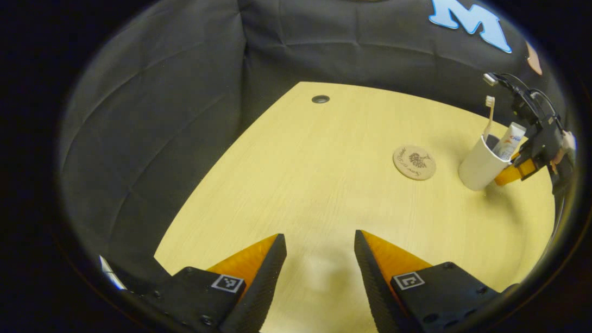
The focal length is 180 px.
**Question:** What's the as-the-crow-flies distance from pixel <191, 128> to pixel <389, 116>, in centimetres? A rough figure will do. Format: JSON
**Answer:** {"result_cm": 72}

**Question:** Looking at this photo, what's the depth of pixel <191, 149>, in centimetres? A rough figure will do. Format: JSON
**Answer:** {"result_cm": 65}

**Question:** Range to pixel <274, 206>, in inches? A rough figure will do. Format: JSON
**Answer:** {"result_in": 12}

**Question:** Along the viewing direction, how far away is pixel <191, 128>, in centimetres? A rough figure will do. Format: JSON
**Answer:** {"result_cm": 62}

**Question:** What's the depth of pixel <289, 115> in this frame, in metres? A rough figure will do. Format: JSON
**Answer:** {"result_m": 0.47}

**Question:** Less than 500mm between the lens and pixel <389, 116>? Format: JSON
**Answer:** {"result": true}

